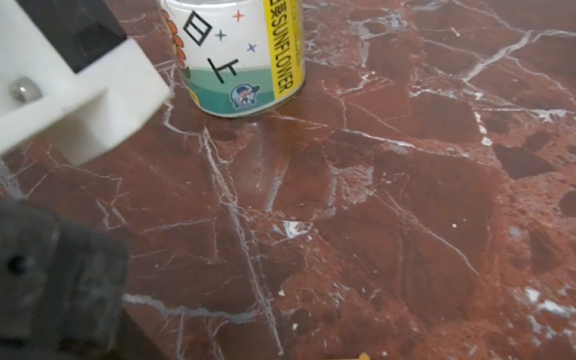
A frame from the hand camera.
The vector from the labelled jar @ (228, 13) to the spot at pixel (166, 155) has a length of 3.2 inches.
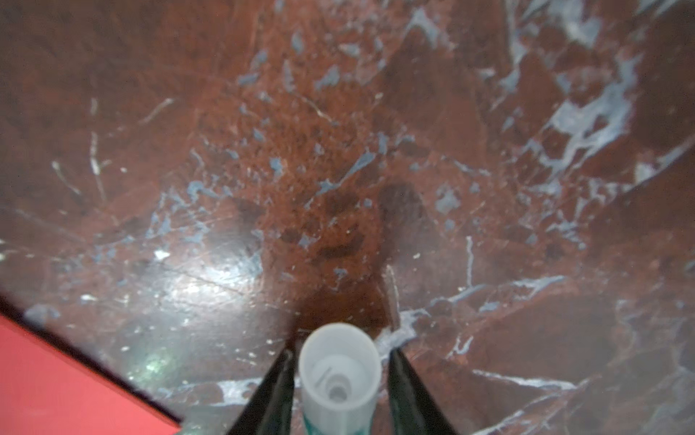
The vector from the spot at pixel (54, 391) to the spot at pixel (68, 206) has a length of 2.8 inches.
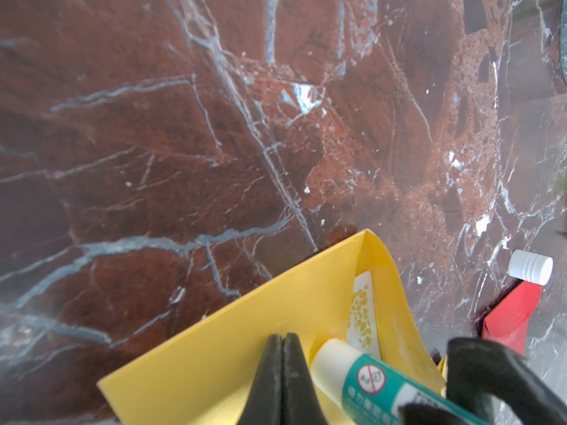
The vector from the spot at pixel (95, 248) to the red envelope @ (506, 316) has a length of 12.0 inches.
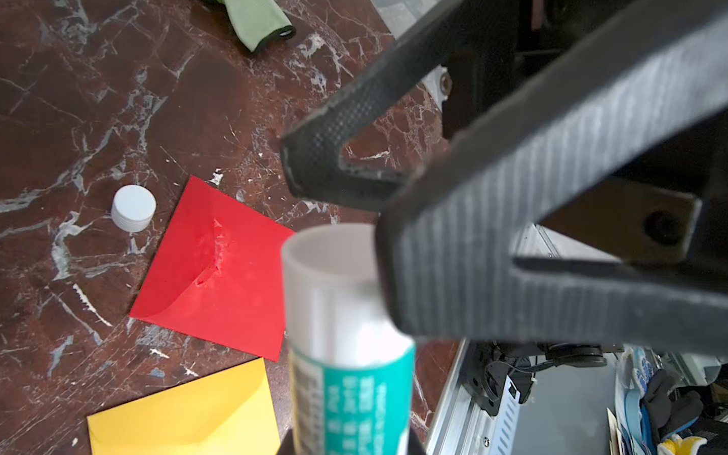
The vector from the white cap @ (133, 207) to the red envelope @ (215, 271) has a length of 2.7 inches.
